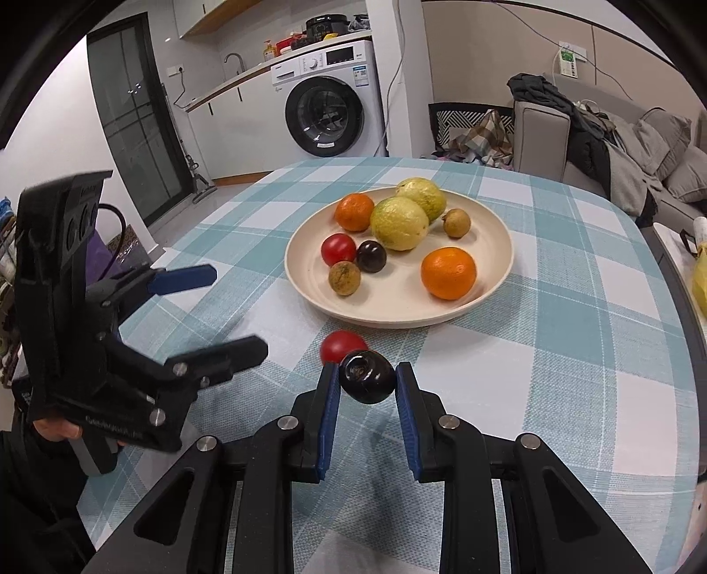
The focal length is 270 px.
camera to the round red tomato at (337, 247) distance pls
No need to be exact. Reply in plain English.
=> The round red tomato at (337, 247) is at a depth of 23 centimetres.
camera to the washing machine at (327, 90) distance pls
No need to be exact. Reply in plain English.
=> The washing machine at (327, 90) is at a depth of 110 centimetres.
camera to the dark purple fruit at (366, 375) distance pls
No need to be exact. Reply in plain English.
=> The dark purple fruit at (366, 375) is at a depth of 12 centimetres.
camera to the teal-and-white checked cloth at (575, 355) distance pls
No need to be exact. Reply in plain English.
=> The teal-and-white checked cloth at (575, 355) is at a depth of 15 centimetres.
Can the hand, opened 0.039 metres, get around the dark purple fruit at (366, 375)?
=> yes
